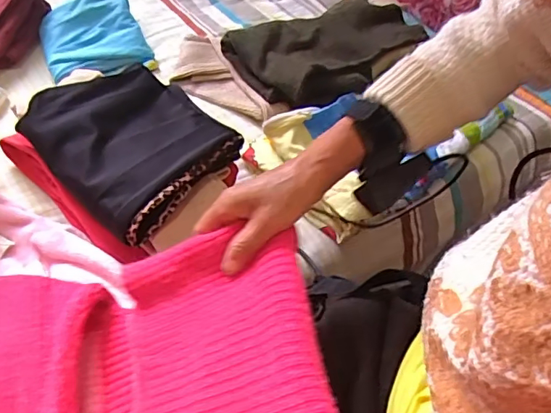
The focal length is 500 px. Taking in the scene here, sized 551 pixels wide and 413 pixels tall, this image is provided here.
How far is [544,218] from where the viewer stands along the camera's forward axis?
0.246 meters

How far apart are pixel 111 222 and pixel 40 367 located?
168 millimetres

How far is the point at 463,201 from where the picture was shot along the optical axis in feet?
2.427

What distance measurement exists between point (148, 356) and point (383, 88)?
11.54 inches

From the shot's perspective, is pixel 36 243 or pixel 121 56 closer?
pixel 36 243

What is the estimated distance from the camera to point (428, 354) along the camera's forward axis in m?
0.344

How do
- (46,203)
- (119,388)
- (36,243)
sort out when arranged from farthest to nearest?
(46,203)
(36,243)
(119,388)

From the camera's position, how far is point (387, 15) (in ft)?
2.647

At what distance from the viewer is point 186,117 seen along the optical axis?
23.45 inches

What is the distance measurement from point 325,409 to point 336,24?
0.606m

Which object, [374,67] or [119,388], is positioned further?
[374,67]

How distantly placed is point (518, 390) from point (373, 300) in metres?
0.220

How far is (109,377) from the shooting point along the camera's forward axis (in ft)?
1.319

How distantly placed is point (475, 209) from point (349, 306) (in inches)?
13.67

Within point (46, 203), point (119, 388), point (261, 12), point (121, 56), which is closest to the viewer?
point (119, 388)

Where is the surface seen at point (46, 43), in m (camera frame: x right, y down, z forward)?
(-0.360, -0.255, 0.727)

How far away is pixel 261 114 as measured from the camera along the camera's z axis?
708 millimetres

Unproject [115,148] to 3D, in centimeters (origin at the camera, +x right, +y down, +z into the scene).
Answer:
(-18.7, -6.7, 55.6)

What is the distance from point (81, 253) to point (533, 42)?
1.464 ft

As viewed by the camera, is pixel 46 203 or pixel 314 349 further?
pixel 46 203

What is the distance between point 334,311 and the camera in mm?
492

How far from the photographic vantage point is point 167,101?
2.036 feet

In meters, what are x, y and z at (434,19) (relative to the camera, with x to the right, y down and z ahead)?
(0.275, -0.330, 0.907)
